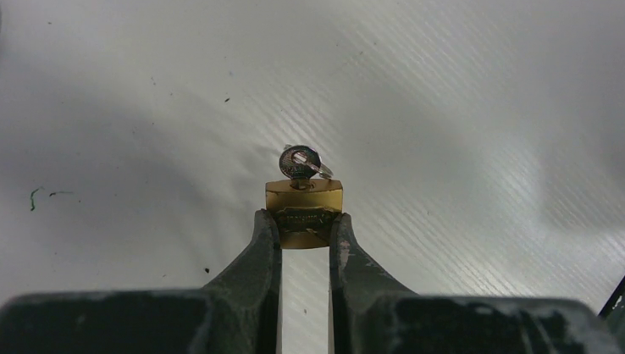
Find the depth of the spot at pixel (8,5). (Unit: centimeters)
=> About 15.1 cm.
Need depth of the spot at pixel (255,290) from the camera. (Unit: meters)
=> About 0.077 m.
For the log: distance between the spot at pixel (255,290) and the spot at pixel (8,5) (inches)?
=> About 6.5 in.
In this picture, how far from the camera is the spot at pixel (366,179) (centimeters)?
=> About 19.6 cm.
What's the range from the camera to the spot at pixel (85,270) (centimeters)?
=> About 16.6 cm.
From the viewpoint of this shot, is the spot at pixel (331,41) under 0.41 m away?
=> Yes.
